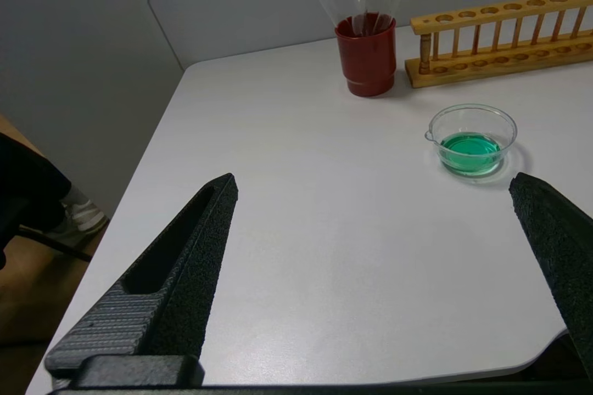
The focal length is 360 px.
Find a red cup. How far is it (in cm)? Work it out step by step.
Position in the image: (367, 52)
Opposite edges: (340, 56), (395, 56)
Apparent size = 395 - 340 = 55 px
Actual size ≈ 7.3 cm
Distance from the camera = focal length × actual size / apparent size = 360 × 7.3 / 55 = 47.8 cm
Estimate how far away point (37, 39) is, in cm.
65.2
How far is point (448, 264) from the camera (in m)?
0.310
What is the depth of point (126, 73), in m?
0.711
